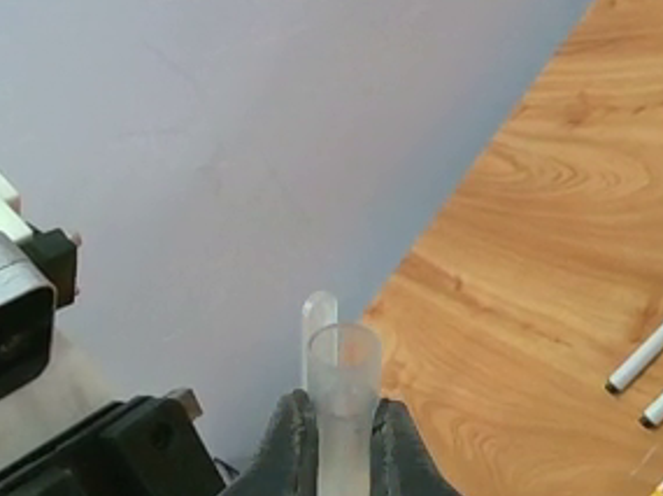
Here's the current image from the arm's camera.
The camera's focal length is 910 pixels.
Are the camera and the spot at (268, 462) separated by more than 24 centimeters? No
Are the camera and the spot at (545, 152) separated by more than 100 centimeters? No
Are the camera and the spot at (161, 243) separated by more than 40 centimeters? Yes
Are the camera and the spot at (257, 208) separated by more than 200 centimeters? No
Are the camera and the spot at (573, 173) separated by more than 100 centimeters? No
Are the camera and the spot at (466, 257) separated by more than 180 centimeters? No
